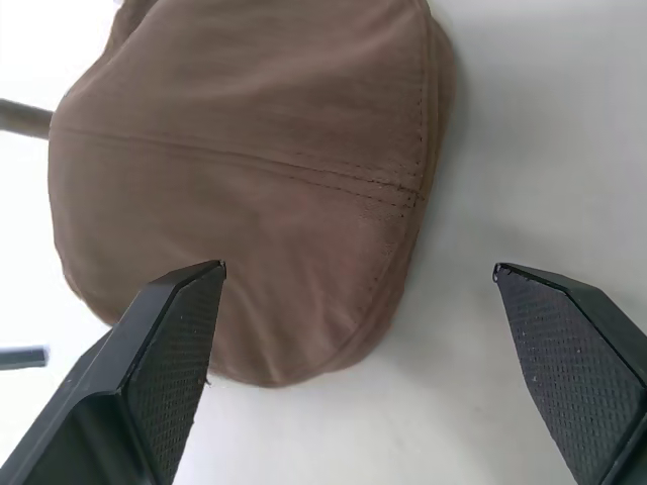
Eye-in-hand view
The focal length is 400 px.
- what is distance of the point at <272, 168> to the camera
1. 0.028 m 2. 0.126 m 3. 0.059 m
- 2
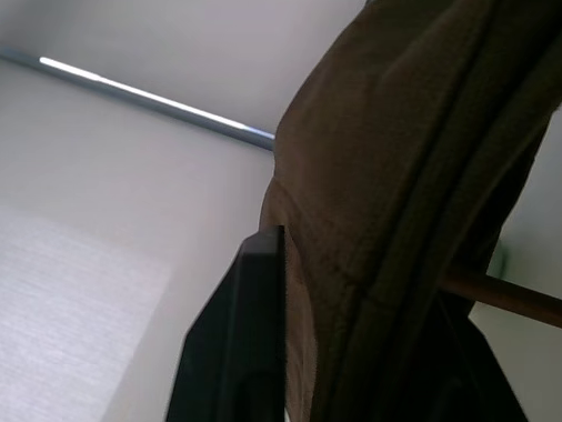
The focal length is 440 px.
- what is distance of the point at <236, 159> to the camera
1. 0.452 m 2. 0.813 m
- 2
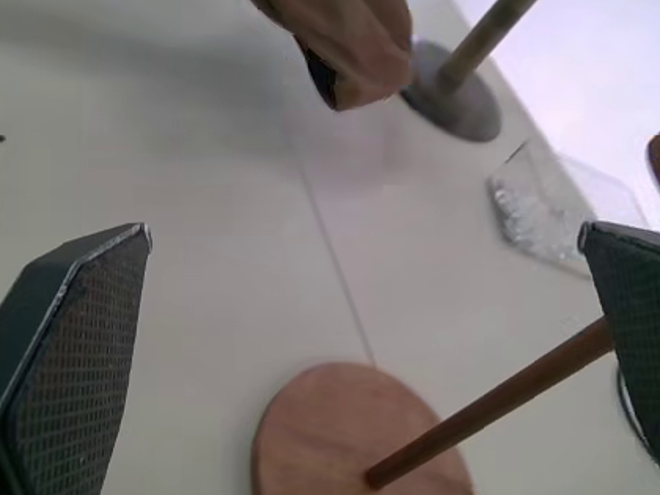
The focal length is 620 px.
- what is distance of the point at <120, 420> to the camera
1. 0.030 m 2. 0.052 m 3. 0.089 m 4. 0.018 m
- 3
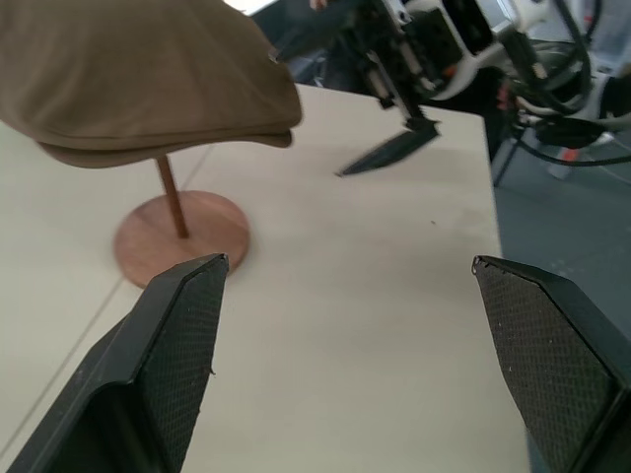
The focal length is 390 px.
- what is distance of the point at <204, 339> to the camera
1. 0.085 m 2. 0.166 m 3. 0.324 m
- 1
